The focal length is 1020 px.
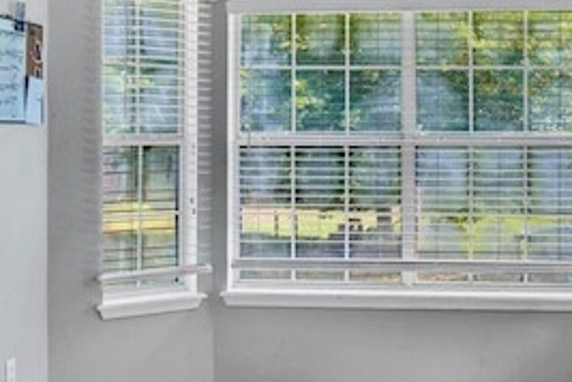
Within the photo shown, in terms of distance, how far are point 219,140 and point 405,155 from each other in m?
0.96

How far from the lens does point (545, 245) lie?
503 cm

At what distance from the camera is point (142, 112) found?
5.00m

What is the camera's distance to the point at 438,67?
5.07 meters

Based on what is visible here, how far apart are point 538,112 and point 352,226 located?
111cm

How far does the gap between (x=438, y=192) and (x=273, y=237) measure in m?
0.88

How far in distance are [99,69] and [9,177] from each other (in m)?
0.76

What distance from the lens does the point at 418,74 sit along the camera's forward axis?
5.10 metres

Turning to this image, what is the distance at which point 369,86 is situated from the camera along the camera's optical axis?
16.9 ft

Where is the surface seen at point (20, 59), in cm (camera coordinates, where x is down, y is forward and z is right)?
(-57, 444, -113)

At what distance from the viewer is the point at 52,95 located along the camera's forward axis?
4781 millimetres

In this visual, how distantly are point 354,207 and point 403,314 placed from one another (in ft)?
1.96

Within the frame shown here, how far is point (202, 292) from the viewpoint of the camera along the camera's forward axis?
523 centimetres

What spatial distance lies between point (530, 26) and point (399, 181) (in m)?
1.02

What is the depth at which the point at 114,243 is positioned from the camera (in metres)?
4.96

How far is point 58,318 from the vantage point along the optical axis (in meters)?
4.83

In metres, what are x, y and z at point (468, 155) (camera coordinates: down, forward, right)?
(-0.18, 5.08, 0.92)

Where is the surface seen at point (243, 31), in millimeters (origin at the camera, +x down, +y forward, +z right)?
(-819, 5214, -216)
